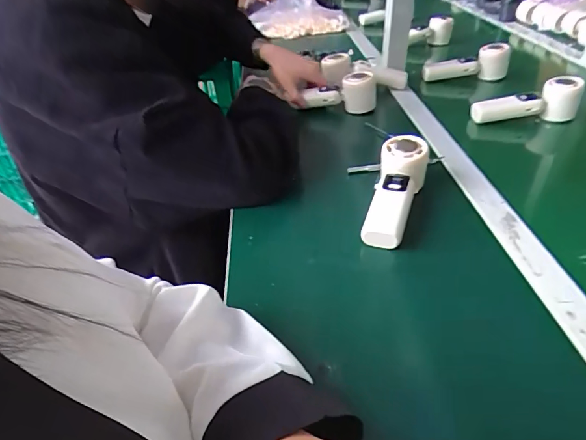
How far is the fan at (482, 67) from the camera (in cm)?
83.1
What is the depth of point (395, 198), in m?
0.456
